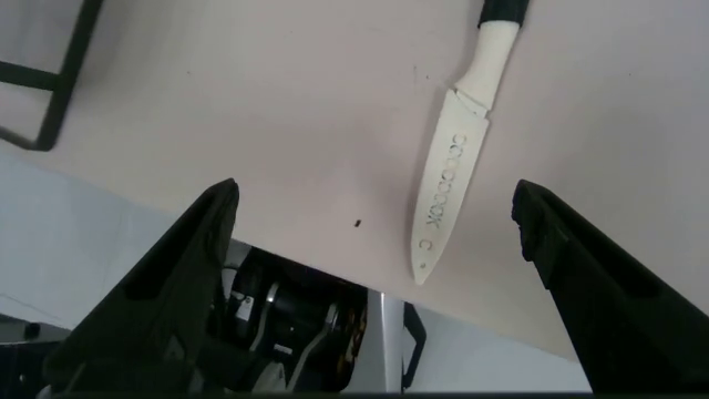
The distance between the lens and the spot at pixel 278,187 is 23.1 centimeters.
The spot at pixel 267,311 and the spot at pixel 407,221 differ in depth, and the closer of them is the spot at pixel 407,221.
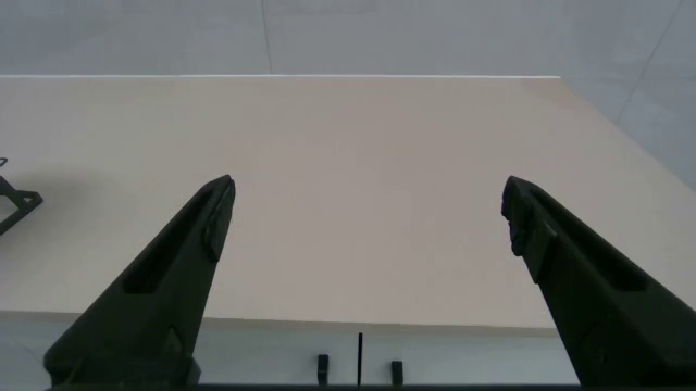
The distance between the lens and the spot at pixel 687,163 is 93.9 centimeters.
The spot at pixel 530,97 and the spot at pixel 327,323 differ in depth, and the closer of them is the spot at pixel 327,323.
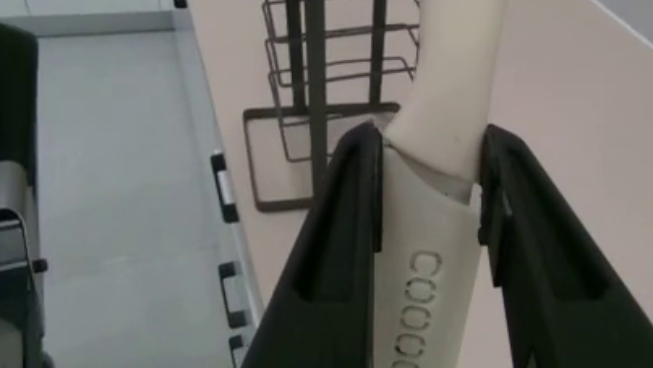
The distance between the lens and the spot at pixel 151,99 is 167.3 centimeters.
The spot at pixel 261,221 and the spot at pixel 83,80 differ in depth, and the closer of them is the spot at pixel 261,221.
